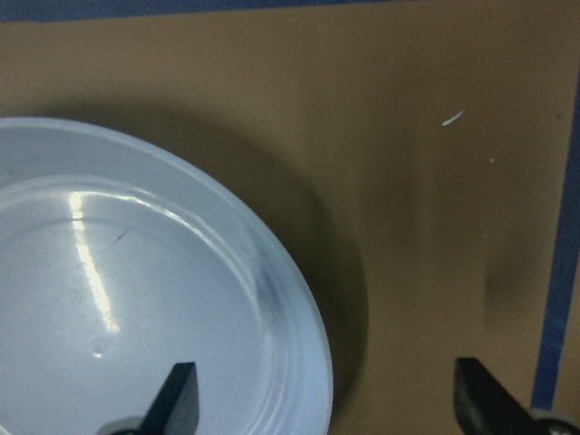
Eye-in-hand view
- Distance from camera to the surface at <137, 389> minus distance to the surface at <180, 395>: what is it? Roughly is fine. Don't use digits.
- sixty-two millimetres
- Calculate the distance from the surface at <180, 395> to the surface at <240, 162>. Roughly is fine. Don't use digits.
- eighty-two millimetres
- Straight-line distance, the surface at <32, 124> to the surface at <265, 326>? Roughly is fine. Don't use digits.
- one hundred thirteen millimetres
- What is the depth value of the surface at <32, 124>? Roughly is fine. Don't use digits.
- one hundred forty-two millimetres
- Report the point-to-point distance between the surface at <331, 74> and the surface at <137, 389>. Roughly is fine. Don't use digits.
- one hundred fifty-four millimetres
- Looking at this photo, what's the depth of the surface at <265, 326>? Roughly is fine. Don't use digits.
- one hundred seventy-four millimetres
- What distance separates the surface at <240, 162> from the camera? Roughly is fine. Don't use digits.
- one hundred fifty-nine millimetres
